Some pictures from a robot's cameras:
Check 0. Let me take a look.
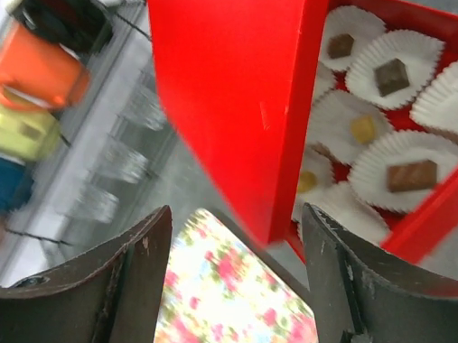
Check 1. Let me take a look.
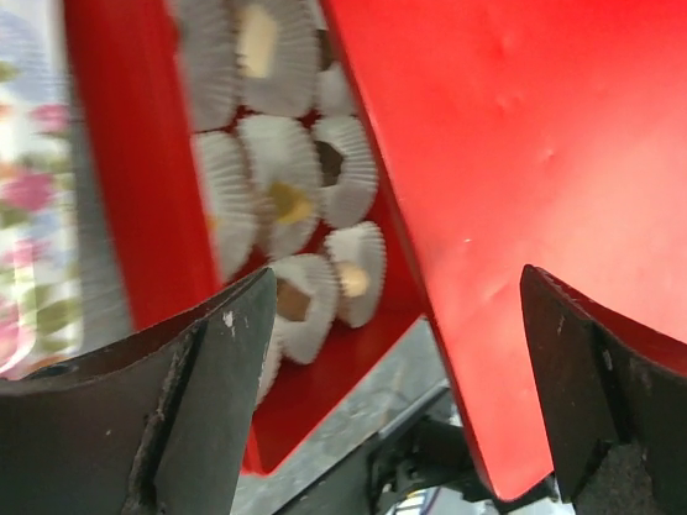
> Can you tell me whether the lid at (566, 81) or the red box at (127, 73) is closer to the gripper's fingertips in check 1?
lid
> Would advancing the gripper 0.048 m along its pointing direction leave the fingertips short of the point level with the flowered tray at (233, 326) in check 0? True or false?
false
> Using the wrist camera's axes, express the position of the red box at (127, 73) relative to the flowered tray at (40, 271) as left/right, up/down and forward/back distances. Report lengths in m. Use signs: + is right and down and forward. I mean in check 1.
[+0.039, -0.077, -0.006]
